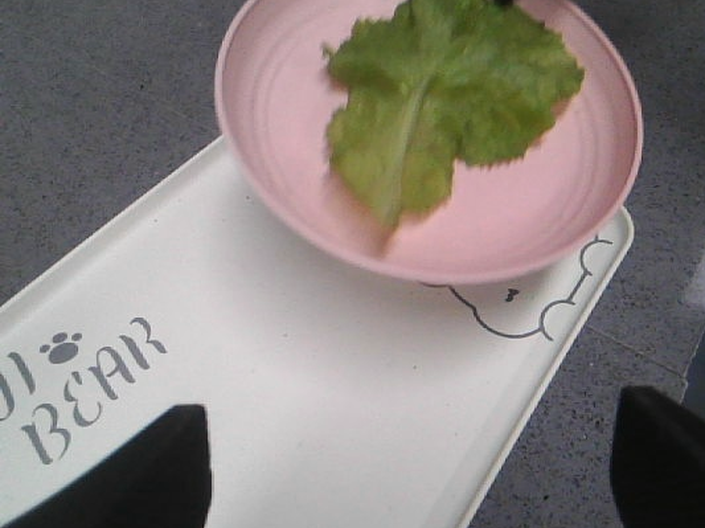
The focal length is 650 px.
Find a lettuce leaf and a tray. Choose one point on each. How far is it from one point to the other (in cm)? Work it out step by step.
Lettuce leaf: at (459, 77), depth ≈ 34.0 cm
Tray: at (368, 400), depth ≈ 34.0 cm
Difference across the image ≈ 17.4 cm
Depth difference = 34.0 − 34.0 = 0.0 cm
Distance = √(difference across the image² + depth difference²) = √(17.4² + 0.0²) = 17.4 cm
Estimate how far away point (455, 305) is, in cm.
37.7
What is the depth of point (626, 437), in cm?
11.5
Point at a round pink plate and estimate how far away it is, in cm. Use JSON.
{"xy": [516, 216], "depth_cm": 33.4}
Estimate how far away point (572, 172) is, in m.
0.342
